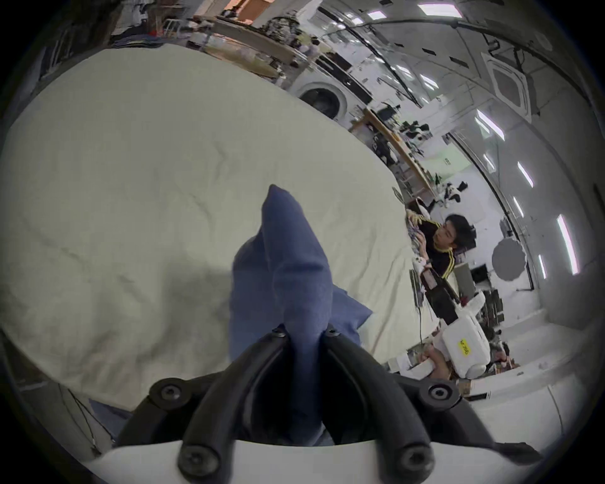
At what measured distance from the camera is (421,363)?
9.68 inches

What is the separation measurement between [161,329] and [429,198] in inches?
193.65

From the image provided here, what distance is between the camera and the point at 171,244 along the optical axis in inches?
8.07

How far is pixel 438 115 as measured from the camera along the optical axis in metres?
4.01

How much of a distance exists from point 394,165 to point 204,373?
5.32 meters

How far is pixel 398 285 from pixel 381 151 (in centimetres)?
429.7

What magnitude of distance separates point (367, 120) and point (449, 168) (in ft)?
13.98

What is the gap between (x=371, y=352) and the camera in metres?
0.36

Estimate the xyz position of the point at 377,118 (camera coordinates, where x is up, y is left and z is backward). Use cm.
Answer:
(113.0, -67.9, -129.0)

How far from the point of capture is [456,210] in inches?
128.83

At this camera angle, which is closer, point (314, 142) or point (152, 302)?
point (152, 302)

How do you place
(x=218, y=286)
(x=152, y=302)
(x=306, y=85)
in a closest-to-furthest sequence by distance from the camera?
1. (x=152, y=302)
2. (x=218, y=286)
3. (x=306, y=85)

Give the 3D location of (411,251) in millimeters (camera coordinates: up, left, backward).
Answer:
(-45, -546, -791)

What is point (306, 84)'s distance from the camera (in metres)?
1.01

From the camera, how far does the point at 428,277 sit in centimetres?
29.8

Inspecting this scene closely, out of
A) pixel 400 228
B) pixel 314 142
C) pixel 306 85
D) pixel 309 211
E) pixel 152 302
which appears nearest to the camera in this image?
pixel 152 302

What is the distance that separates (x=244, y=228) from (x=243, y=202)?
0.05 metres

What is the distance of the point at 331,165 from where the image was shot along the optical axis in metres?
0.58

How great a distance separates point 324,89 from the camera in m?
1.06

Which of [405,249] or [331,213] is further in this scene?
[405,249]

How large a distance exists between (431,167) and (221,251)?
19.177ft

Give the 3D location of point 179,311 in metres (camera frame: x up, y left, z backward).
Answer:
(-0.088, 0.157, -0.182)

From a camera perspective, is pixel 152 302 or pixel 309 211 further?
pixel 309 211
